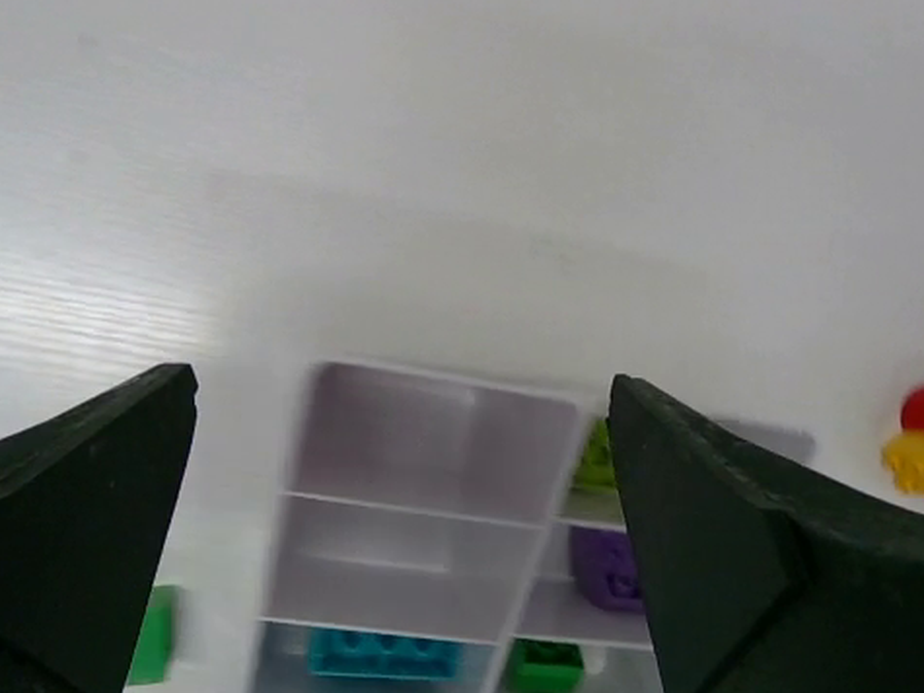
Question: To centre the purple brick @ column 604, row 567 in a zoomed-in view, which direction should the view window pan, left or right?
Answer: right

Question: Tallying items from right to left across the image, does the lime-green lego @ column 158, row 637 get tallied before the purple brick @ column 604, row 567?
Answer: no

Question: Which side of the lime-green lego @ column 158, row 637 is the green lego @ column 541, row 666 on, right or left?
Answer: right

